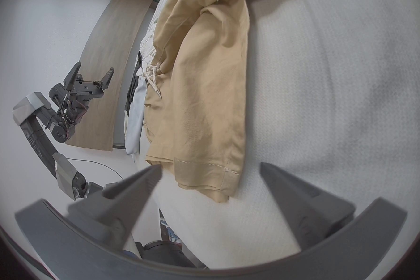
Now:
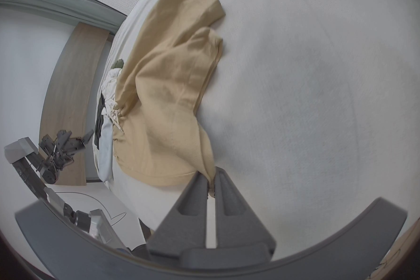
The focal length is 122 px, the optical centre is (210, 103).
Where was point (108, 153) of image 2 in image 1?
[138, 121]
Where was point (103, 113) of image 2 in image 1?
[138, 73]
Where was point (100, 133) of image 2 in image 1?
[133, 98]
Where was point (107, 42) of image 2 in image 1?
[150, 9]
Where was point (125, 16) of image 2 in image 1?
out of view
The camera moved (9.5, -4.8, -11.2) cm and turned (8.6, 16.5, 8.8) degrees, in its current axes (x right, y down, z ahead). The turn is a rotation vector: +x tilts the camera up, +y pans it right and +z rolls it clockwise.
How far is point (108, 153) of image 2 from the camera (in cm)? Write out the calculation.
Match in image 1: (138, 121)
Lens distortion: too large to triangulate
Depth by eye ≈ 40.4 cm
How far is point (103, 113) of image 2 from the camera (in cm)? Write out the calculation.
Match in image 1: (138, 73)
Lens distortion: too large to triangulate
Depth by eye ≈ 43.7 cm
